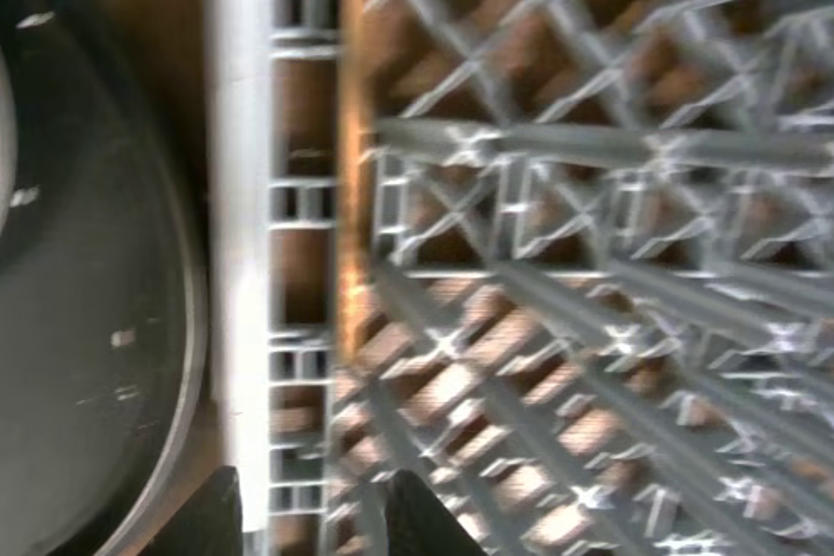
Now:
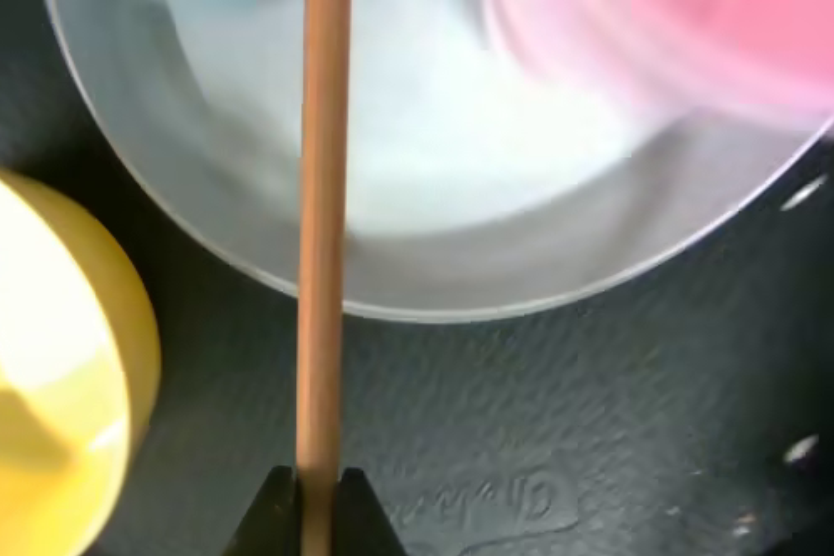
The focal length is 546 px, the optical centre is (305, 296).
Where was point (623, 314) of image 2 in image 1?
out of view
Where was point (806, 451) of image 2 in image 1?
[124, 340]
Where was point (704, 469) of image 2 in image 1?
[82, 373]
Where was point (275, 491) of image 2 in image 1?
on the gripper
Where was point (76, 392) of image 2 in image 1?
out of view
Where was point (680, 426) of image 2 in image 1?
[53, 354]
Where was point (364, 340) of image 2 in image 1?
out of view
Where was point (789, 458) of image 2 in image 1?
[119, 347]
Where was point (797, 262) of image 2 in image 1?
[49, 239]
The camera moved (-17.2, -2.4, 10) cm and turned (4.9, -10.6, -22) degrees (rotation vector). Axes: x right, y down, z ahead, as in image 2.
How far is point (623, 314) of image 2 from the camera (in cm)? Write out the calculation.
Match in image 1: out of view, so can't triangulate
Estimated depth ≈ 14.4 cm
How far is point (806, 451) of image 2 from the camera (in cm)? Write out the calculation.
Match in image 1: (124, 340)
Lens distortion: small
Corrected for the turn = (124, 340) rotated by (-4.9, 10.6, 22) degrees = (216, 334)
Shift in x = 216 − 806 = -590 px
Pixels from centre = 216 − 305 = -89 px
Depth = (focal length × move right − pixels from centre × move ahead) / shift = (546 × (-17.2) − (-89) × 10) / (-590) = (-9391.2 − (-890)) / (-590) = -8501.2 / (-590) = 14.4 cm
